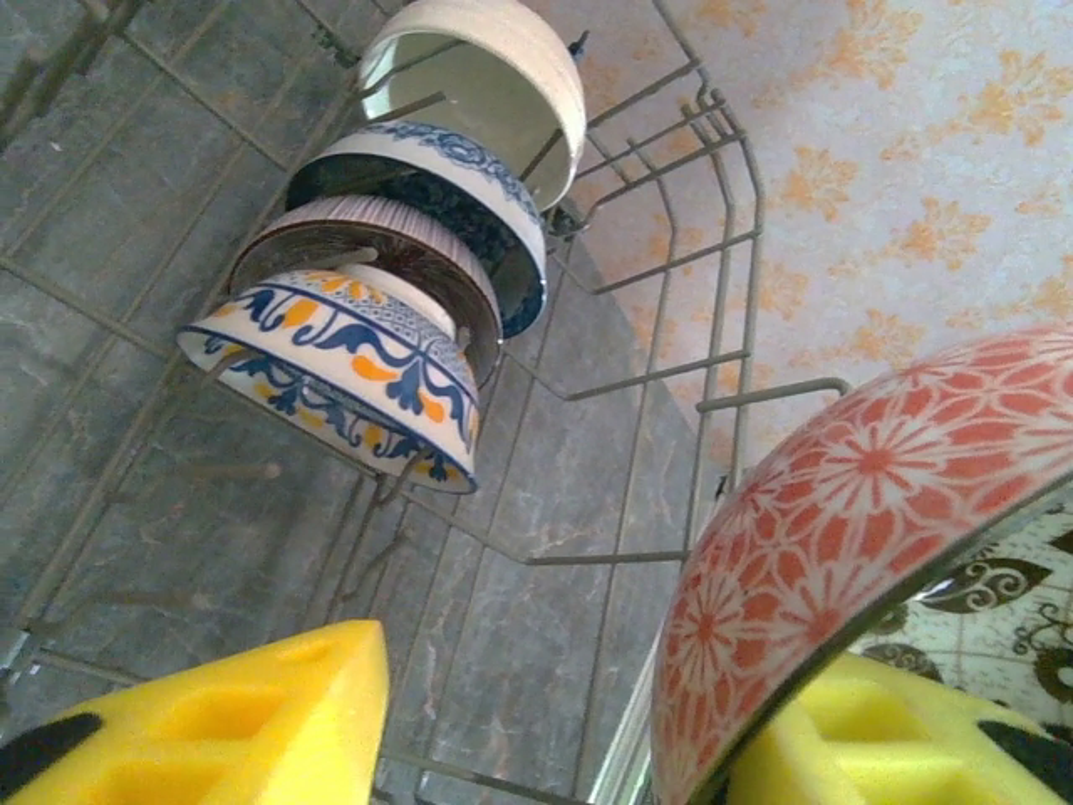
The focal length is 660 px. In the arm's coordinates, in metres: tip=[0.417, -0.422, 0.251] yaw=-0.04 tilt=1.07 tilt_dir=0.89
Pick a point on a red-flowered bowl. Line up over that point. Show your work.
Red-flowered bowl: pixel (944, 453)
Spot straight below the gripper: (85, 636)
Error right in the image ≈ -0.004 m
Error up in the image ≈ 0.018 m
Image right, in the arm's axes = (cos(yaw), sin(yaw)) = (cos(-0.04), sin(-0.04)) = (0.999, -0.040)
Image up, in the arm's axes = (-sin(yaw), cos(yaw)) = (0.040, 0.999)
Move = error right × image right + error up × image up = -0.004 × (0.999, -0.040) + 0.018 × (0.040, 0.999) = (-0.003, 0.018) m
Target = tip + move = (0.417, -0.422) + (-0.003, 0.018) = (0.414, -0.404) m
Length of the move = √((-0.003)² + 0.018²) = 0.018 m
Already lined up (within 0.02 m)? 0.018 < 0.02, so yes
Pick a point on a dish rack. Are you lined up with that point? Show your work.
Dish rack: pixel (27, 641)
Spot straight below the gripper: (85, 636)
Error right in the image ≈ -0.020 m
Error up in the image ≈ -0.001 m
Image right, in the arm's axes = (cos(yaw), sin(yaw)) = (cos(-0.04), sin(-0.04)) = (0.999, -0.040)
Image up, in the arm's axes = (-sin(yaw), cos(yaw)) = (0.040, 0.999)
Move = error right × image right + error up × image up = -0.020 × (0.999, -0.040) + (-0.001) × (0.040, 0.999) = (-0.020, 0.000) m
Target = tip + move = (0.417, -0.422) + (-0.020, 0.000) = (0.397, -0.422) m
Length of the move = √((-0.020)² + 0.000²) = 0.02000 m
Lined up (within 0.02 m)? 0.02000 ≥ 0.02, so no
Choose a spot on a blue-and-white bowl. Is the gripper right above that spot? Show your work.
Blue-and-white bowl: pixel (356, 359)
Spot straight below the gripper: (85, 636)
Error right in the image ≈ 0.027 m
Error up in the image ≈ 0.082 m
Image right, in the arm's axes = (cos(yaw), sin(yaw)) = (cos(-0.04), sin(-0.04)) = (0.999, -0.040)
Image up, in the arm's axes = (-sin(yaw), cos(yaw)) = (0.040, 0.999)
Move = error right × image right + error up × image up = 0.027 × (0.999, -0.040) + 0.082 × (0.040, 0.999) = (0.030, 0.081) m
Target = tip + move = (0.417, -0.422) + (0.030, 0.081) = (0.447, -0.341) m
Length of the move = √(0.030² + 0.081²) = 0.086 m
Lined up (within 0.02 m)? 0.086 ≥ 0.02, so no
